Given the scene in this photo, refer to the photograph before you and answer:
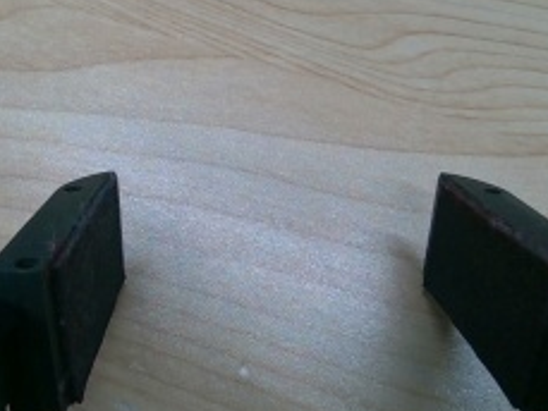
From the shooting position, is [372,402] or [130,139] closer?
[372,402]

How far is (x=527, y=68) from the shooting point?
141mm

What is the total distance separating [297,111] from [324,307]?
4.9 cm

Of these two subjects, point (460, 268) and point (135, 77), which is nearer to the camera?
point (460, 268)

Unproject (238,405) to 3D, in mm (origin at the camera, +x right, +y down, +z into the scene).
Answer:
(-7, 37, 97)

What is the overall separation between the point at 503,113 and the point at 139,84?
0.299ft

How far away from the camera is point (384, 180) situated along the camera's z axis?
122 mm

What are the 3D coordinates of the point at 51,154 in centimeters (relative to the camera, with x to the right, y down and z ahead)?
(-5.2, -1.2, 11.8)

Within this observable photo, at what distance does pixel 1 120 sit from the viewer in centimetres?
12.1

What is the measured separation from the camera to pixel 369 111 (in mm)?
130

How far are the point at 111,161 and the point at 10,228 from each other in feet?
0.09

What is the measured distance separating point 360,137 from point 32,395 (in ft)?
0.29

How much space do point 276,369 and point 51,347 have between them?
4.8 centimetres

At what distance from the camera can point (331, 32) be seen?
141 mm

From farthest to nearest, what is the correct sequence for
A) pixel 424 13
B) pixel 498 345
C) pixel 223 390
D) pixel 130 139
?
pixel 424 13 → pixel 130 139 → pixel 223 390 → pixel 498 345

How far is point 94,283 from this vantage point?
7.7 centimetres

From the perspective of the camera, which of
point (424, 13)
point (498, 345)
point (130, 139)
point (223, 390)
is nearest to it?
point (498, 345)

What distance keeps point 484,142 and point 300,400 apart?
0.07 m

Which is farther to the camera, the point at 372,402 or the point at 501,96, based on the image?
the point at 501,96

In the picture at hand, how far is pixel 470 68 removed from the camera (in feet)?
0.46

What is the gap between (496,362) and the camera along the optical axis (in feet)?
0.26

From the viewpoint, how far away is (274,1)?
14.5 cm

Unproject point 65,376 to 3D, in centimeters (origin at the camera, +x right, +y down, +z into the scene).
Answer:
(-2.8, 2.3, 6.8)
